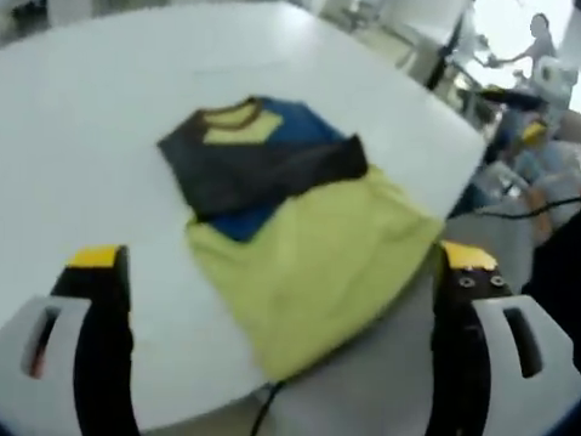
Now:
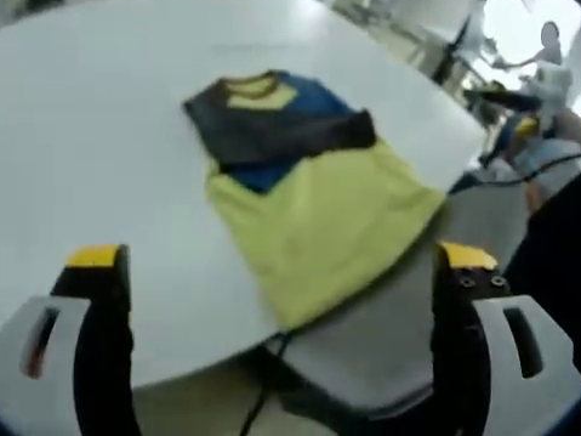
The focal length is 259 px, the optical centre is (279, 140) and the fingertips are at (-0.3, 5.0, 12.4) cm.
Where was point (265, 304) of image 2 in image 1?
[252, 357]
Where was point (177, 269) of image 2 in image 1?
[159, 326]
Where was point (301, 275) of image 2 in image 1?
[290, 325]
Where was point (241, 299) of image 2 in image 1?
[227, 354]
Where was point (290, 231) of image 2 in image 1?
[277, 280]
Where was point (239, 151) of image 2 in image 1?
[218, 196]
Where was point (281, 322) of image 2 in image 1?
[269, 375]
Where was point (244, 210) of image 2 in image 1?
[225, 262]
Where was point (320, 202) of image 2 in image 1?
[309, 244]
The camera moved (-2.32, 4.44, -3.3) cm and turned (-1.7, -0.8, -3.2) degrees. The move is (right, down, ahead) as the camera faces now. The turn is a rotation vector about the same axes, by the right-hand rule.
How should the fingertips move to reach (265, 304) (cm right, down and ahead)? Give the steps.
Same point in image 1: (252, 357)
Lens distortion: too large to triangulate
Depth ~ 24.2 cm
Right of the camera ~ -1.6 cm
Down from the camera ~ 17.9 cm
Offset = (right, down, depth) - fingertips = (-1.6, 17.9, 24.2) - (-0.3, 5.0, 12.4) = (-1.3, 12.9, 11.8) cm
Between the fingers? no
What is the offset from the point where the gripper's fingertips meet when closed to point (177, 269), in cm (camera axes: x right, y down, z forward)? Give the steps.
Same point in image 1: (159, 326)
Lens distortion: too large to triangulate
Depth ~ 24.6 cm
Right of the camera ~ -11.3 cm
Down from the camera ~ 14.3 cm
Offset = (right, down, depth) - fingertips = (-11.3, 14.3, 24.6) - (-0.3, 5.0, 12.4) = (-11.0, 9.3, 12.2) cm
Between the fingers? no
